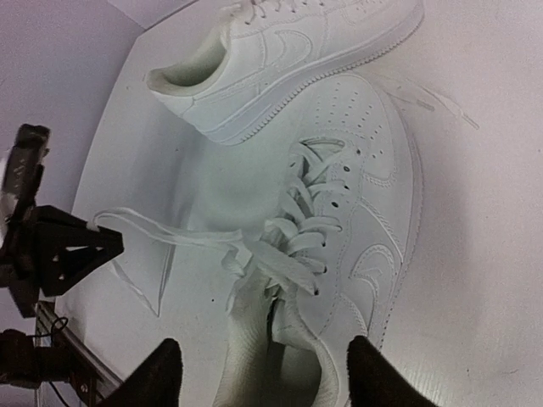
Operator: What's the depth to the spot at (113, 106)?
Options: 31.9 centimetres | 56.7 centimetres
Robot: 56.7 centimetres
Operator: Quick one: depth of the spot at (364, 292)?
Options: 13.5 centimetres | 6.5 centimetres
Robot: 13.5 centimetres
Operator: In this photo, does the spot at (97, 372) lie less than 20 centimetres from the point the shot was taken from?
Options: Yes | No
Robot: No
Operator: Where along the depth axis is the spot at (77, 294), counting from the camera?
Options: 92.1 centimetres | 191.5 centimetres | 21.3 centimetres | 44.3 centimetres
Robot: 44.3 centimetres
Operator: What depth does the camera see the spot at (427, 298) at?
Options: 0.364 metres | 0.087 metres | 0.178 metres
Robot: 0.178 metres
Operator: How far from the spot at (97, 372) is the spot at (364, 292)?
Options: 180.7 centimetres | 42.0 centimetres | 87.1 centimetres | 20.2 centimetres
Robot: 42.0 centimetres
